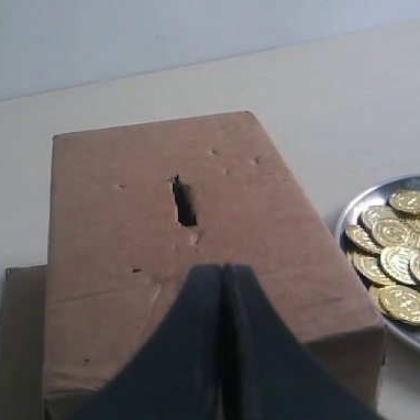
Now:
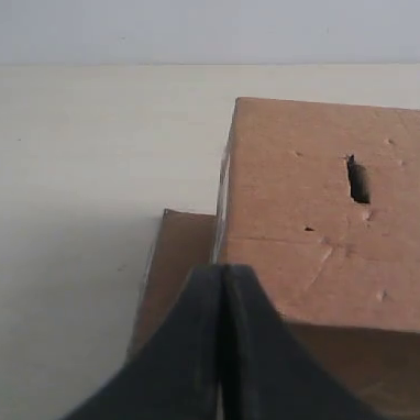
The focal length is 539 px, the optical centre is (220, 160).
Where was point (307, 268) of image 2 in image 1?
[135, 317]
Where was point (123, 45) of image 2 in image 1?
out of view
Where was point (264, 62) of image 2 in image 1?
[100, 80]
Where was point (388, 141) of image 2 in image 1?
[212, 151]
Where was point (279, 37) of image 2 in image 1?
[109, 53]
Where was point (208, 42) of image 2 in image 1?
[34, 71]
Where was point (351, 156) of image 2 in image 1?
[176, 177]
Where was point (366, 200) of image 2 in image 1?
[194, 222]
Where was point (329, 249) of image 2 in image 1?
[158, 287]
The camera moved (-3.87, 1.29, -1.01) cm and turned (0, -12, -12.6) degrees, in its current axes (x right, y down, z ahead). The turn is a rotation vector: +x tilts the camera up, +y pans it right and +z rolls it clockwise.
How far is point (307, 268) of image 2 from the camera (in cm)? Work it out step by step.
In image 1: (135, 317)
Lens distortion: small
With the camera's turn undone = (135, 317) rotated by (0, 12, 12.6) degrees = (216, 305)
Disparity in x = 216 - 307 = -91 px
Pixels from centre = 216 - 220 = -4 px
Depth = (focal length * move right - pixels from centre * move ahead) / disparity = (539 * (-3.87) - (-4) * (-1.01)) / (-91) = (-2085.93 - 4.04) / (-91) = -2089.97 / (-91) = 23.0 cm
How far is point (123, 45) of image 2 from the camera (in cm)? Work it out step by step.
In image 1: out of view, so can't triangulate
Estimated depth ~ 65.1 cm
